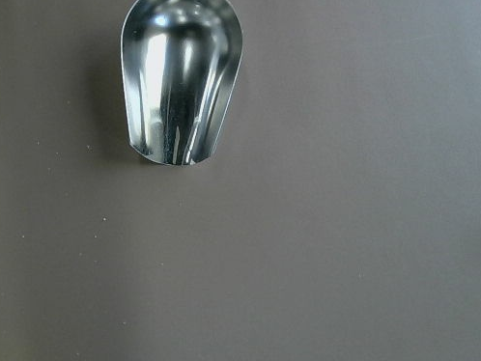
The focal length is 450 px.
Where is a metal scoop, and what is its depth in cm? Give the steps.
Position in the image: (181, 41)
Edges: (122, 31), (240, 31)
Apparent span = 240 − 122 = 118 px
Physical span ≈ 9.4 cm
Distance = focal length × physical span / apparent span = 450 × 9.4 / 118 = 35.8 cm
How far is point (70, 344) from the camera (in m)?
0.37
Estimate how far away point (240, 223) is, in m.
0.38
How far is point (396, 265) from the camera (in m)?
0.38
